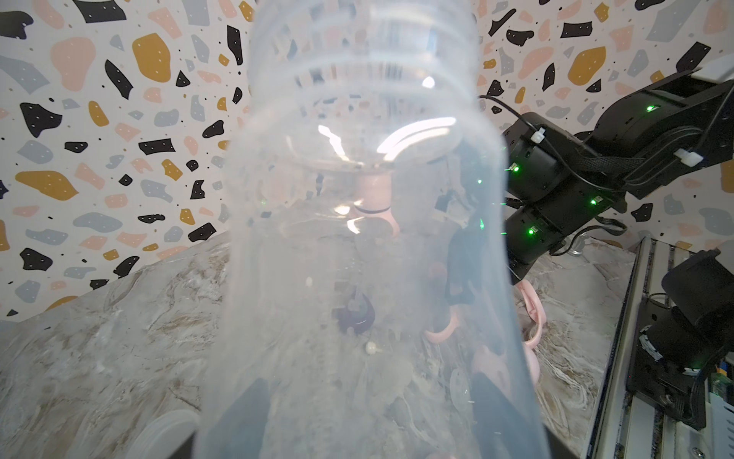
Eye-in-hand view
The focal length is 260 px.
Work out how far the spot at pixel (105, 257) is from the camera's viewpoint. (in mm)
=> 497 mm
Next, the distance between the spot at pixel (573, 29) and the spot at pixel (105, 257). (in mm)
=> 1036 mm
What depth would a depth sensor at the camera report for the spot at pixel (94, 306) (mm)?
=> 445 mm
